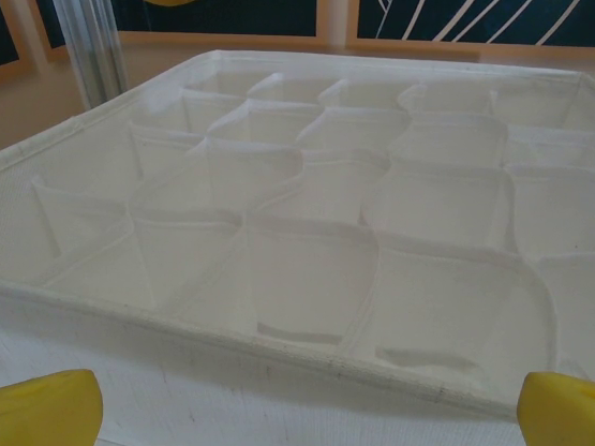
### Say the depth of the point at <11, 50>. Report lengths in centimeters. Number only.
37.0

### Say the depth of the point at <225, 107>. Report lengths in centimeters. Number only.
33.8

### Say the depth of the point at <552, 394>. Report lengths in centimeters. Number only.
8.1

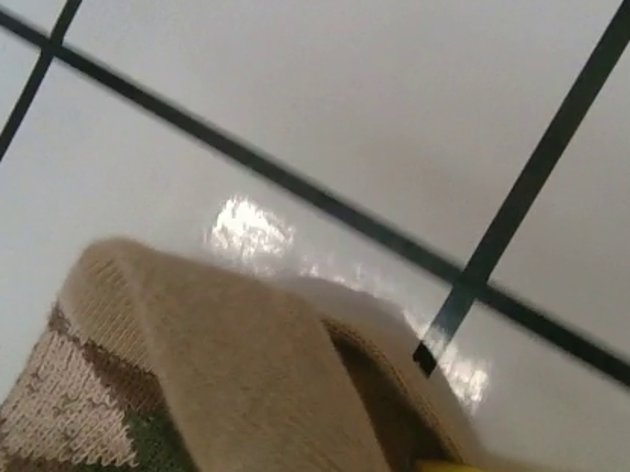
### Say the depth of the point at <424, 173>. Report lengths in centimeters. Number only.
9.8

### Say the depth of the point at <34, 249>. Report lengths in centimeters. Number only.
12.4

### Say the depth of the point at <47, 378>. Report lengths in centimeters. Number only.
11.0

